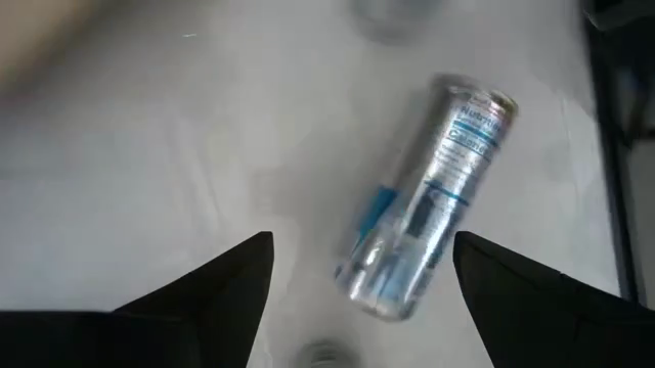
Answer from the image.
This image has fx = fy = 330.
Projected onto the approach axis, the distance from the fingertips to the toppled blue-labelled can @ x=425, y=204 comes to 6.2 cm.
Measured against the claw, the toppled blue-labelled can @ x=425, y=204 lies right.
